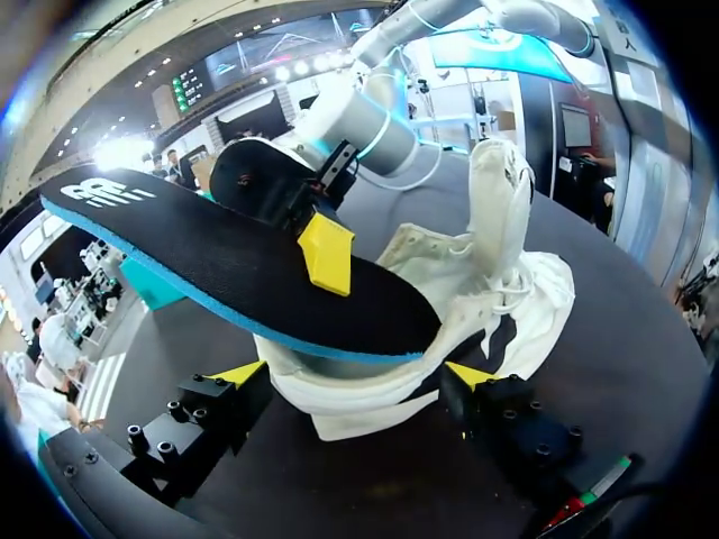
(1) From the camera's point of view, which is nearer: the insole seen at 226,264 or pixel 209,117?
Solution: The insole seen at 226,264 sits closer.
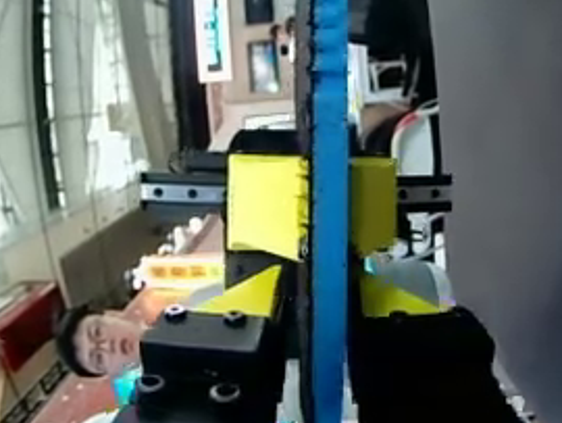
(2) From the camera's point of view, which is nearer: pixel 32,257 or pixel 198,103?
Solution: Pixel 32,257 sits closer.
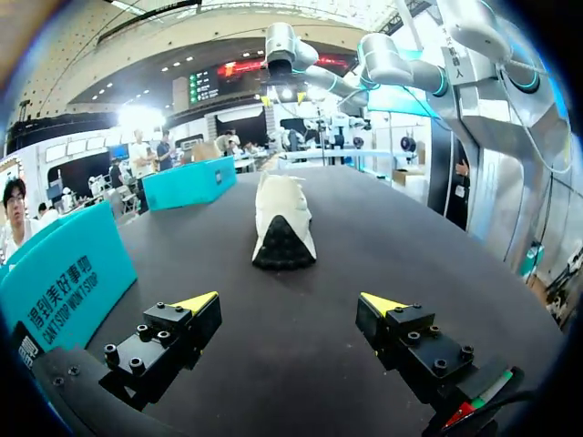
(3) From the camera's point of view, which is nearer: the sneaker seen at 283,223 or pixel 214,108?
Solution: The sneaker seen at 283,223 sits closer.
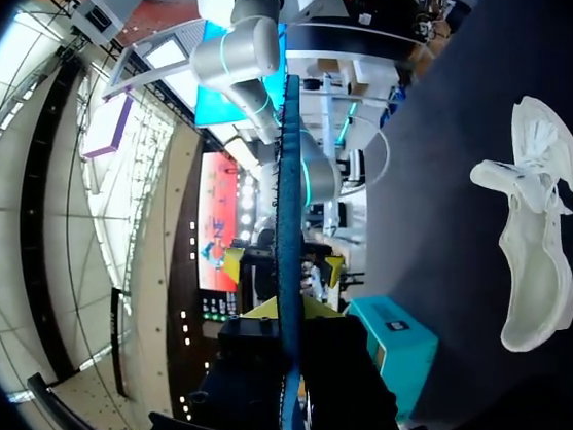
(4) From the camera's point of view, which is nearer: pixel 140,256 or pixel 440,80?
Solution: Pixel 440,80 sits closer.
